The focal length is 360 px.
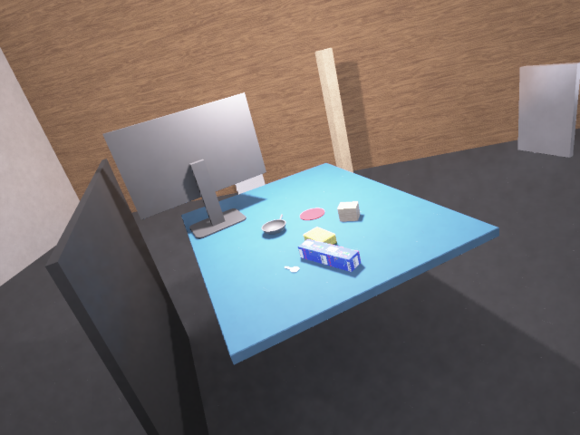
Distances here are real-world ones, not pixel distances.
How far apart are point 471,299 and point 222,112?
1431mm

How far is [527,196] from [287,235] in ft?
6.724

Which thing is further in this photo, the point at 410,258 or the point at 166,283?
the point at 166,283

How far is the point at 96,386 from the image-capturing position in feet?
5.919

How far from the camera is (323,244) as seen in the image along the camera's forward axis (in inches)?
42.58

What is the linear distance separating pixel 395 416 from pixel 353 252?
72.4cm

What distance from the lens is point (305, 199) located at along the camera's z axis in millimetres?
1542

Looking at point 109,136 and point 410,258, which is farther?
point 109,136

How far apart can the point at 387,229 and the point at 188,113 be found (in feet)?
2.748

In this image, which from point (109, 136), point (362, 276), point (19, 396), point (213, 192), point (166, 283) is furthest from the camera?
point (166, 283)

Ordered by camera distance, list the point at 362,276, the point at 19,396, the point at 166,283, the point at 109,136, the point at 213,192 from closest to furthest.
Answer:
the point at 362,276 → the point at 109,136 → the point at 213,192 → the point at 19,396 → the point at 166,283

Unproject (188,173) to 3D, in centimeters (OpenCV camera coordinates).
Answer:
(-39.6, -17.2, 141.5)

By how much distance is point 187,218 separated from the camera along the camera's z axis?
1.675 metres

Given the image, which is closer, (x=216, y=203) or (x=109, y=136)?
(x=109, y=136)

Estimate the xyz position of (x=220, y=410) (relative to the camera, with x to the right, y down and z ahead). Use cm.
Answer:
(-28.9, 80.5, 150.2)

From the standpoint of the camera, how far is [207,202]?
1454 millimetres

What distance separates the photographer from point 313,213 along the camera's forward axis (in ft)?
4.556

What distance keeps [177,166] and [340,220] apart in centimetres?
65.5

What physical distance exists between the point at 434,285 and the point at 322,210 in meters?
0.893

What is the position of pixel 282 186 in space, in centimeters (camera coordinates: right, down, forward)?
(-3.8, -15.4, 177.4)

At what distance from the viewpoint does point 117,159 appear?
1.287 meters

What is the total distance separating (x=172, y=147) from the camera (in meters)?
1.361

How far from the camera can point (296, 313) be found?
35.02 inches
